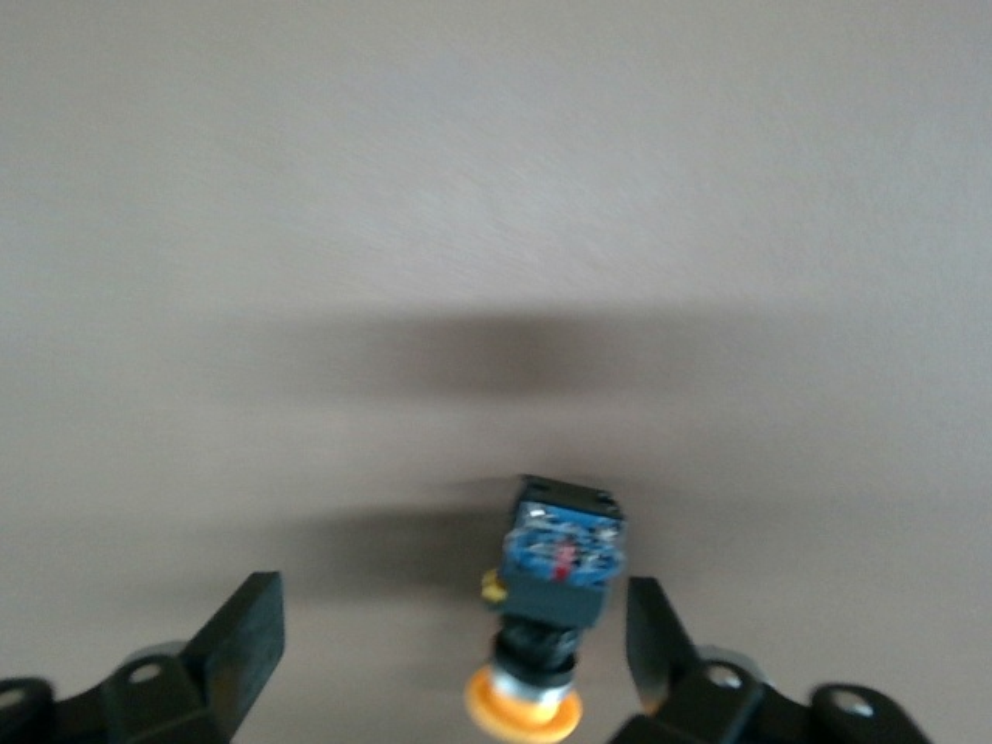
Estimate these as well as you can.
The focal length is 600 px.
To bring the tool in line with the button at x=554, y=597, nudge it right.
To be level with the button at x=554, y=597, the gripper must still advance 0.9 inches.
